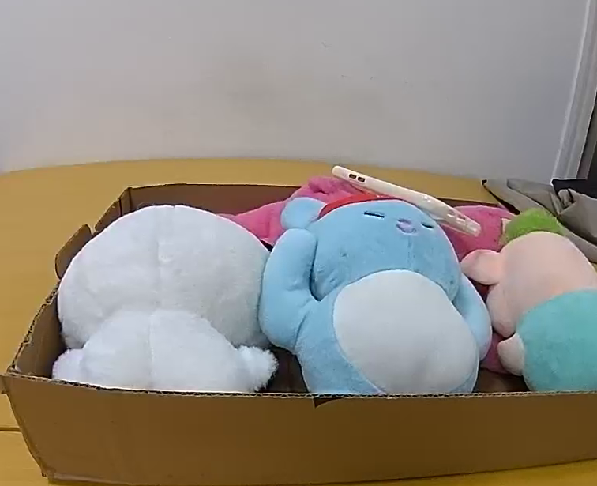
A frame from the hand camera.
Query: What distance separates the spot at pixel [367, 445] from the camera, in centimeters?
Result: around 27.0 cm
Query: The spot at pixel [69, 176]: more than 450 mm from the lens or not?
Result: yes
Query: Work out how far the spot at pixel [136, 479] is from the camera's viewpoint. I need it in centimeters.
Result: around 26.4 cm
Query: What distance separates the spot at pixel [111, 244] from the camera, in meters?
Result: around 0.333 m
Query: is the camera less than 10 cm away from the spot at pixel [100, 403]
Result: no
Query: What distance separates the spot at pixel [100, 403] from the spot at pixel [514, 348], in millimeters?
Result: around 304 mm
